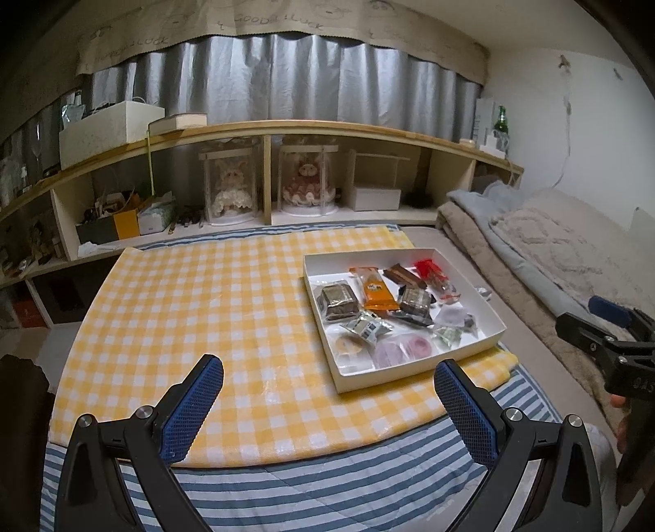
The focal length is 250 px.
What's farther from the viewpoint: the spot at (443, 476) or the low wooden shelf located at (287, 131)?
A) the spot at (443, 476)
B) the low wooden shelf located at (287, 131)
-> B)
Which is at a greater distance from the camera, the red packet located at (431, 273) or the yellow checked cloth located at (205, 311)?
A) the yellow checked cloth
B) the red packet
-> B)
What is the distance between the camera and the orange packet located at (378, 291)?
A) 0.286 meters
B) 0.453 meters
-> B)
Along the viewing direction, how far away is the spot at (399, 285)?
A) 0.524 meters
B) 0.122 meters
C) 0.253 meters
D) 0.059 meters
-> A)
